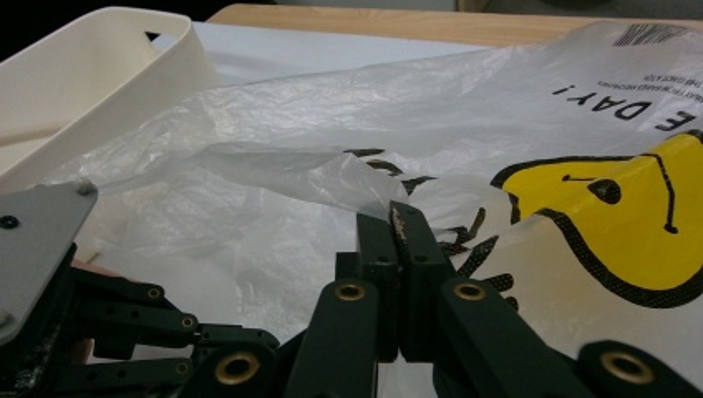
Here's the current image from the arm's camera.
Question: So how far away from us is point (141, 138) in this picture?
Answer: Somewhere near 25.6cm.

Question: camera to point (395, 249) longer than camera to point (133, 274)? Return a boolean.
Answer: false

Question: Give me the depth of point (433, 110).
Answer: 28.5cm or so.

Question: In this picture, how far from the camera is point (219, 339)?
Answer: About 17.3cm from the camera.

Question: Estimate the camera's range to point (191, 340).
Answer: Estimated at 16.9cm.

